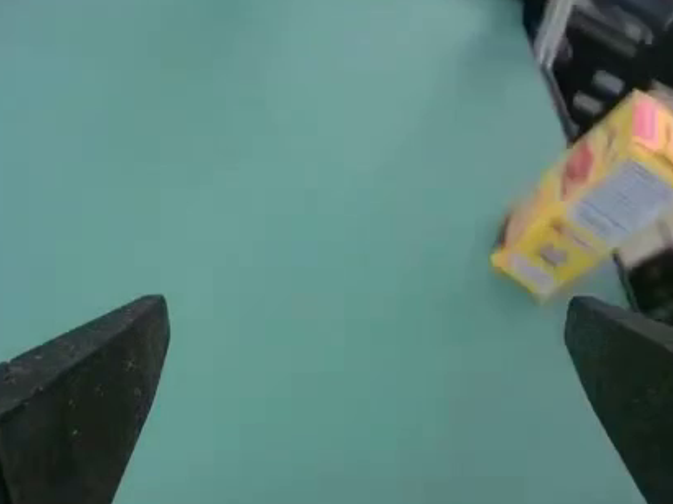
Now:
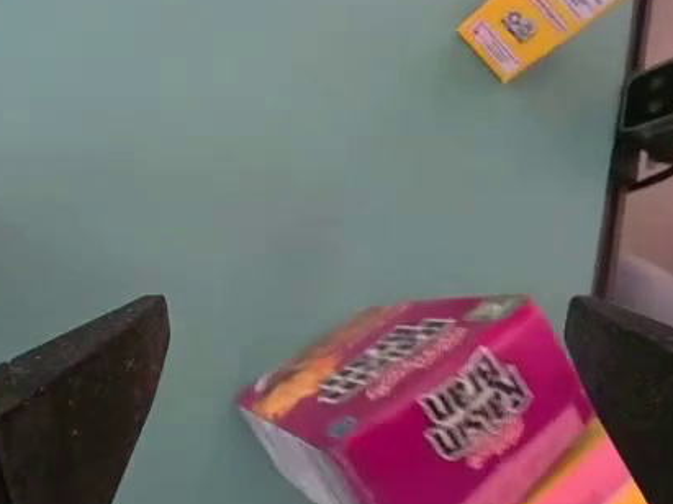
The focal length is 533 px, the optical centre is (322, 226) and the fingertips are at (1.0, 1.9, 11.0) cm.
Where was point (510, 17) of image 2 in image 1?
[544, 249]
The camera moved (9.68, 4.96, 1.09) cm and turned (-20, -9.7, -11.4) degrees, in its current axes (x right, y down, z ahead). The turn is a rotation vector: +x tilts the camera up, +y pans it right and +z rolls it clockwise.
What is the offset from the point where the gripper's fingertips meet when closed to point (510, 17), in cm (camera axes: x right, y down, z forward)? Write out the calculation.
Same point in image 1: (544, 249)
Lens distortion: small
With the camera's turn undone = (544, 249) rotated by (20, 9.7, 11.4) degrees = (679, 112)
Shift in x = 679 − 510 = 169 px
Pixels from centre = 679 − 322 = 357 px
Depth = (focal length × move right − pixels from centre × move ahead) ÷ shift = (533 × 9.68 − 357 × 1.09) ÷ 169 = (5159.44 − 389.13) ÷ 169 = 4770.31 ÷ 169 = 28.2 cm
Right of the camera ≈ 10.0 cm
Down from the camera ≈ -11.2 cm
From the fingertips = (right, down, depth) − fingertips = (10.0, -11.2, 28.2) − (1.0, 1.9, 11.0) = (9.0, -13.1, 17.2) cm
Between the fingers? no
